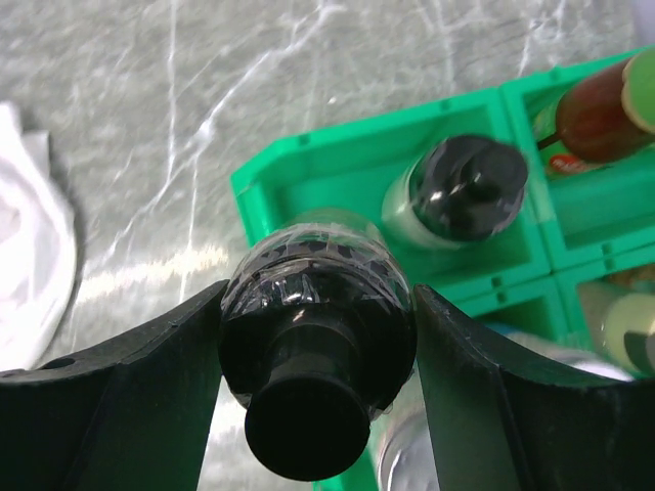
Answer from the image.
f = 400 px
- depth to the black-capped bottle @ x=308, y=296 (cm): 11
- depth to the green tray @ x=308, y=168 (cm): 28
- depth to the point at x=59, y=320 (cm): 30
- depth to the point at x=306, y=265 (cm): 12
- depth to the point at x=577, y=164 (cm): 24
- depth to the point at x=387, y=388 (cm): 9
